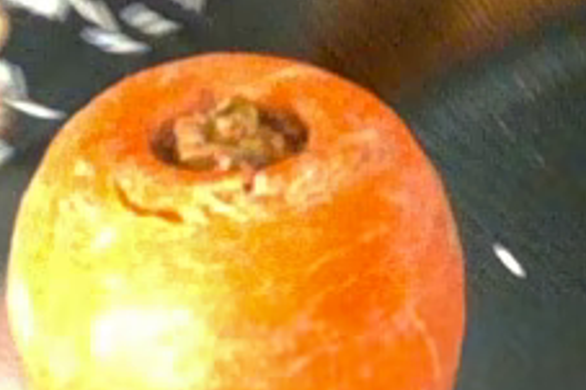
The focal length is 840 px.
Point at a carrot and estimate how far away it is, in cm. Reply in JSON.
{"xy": [236, 256], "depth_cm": 6.2}
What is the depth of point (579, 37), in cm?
18.9
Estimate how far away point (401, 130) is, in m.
0.077
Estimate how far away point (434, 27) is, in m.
0.184
